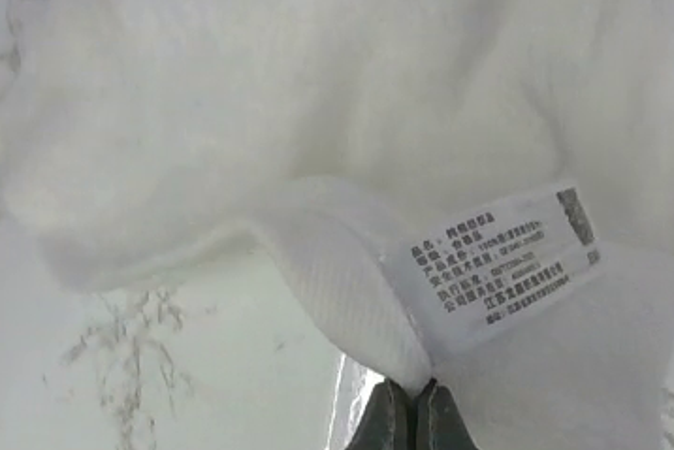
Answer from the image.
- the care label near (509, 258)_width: 2.6cm
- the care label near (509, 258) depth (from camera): 15.9cm
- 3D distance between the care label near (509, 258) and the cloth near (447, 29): 12.7cm
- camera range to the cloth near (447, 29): 25.3cm
